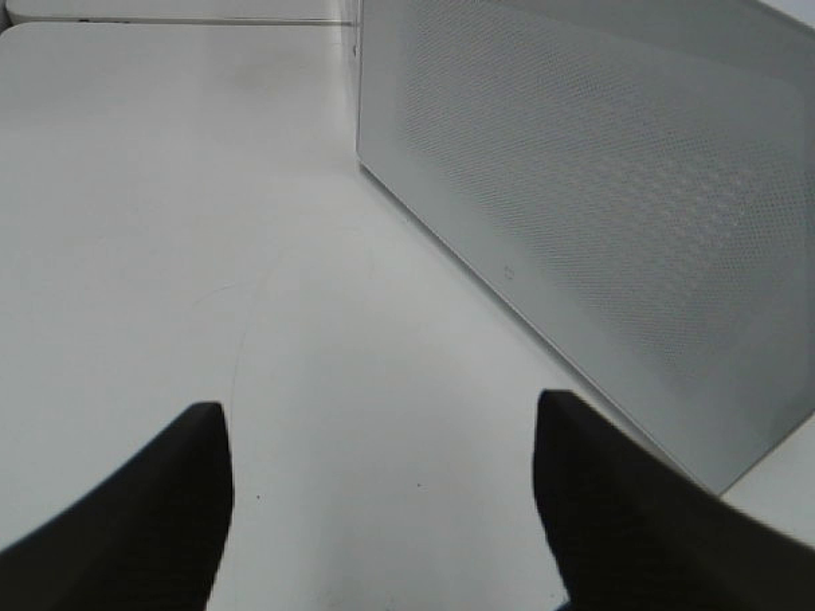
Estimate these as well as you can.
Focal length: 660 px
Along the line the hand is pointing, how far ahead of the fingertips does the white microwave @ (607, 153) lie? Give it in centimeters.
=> 19.9 centimeters along the approach axis.
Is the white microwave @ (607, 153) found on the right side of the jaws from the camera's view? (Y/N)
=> Y.
